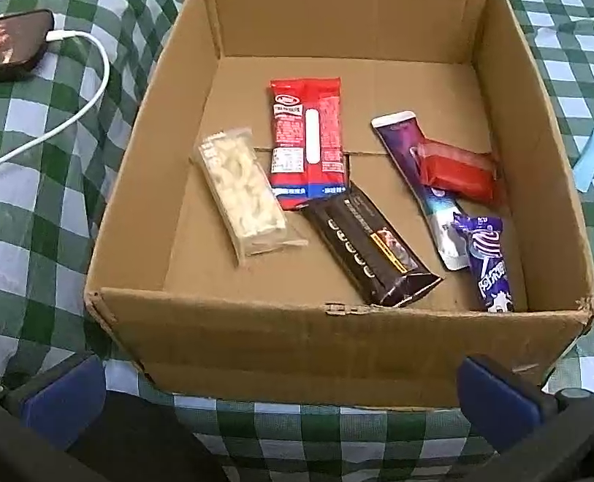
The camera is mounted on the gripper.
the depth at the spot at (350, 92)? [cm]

49.0 cm

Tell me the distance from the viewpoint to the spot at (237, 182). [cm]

40.0 cm

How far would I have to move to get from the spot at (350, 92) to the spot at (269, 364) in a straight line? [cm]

28.2 cm

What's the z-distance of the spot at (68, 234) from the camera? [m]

0.356 m

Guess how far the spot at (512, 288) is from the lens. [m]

0.361 m

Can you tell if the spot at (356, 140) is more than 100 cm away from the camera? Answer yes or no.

no

